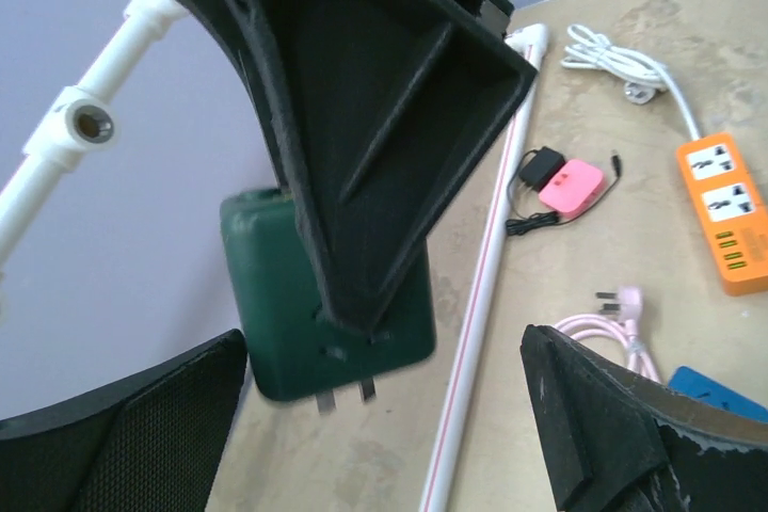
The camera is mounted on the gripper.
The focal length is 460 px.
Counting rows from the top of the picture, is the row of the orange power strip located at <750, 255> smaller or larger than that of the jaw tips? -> The row number is smaller for the orange power strip located at <750, 255>.
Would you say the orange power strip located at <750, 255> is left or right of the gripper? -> Right, that's it.
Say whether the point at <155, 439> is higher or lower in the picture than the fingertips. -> The point at <155, 439> is lower in the picture.
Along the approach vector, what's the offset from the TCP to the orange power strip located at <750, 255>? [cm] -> About 17.8 cm along the axis.
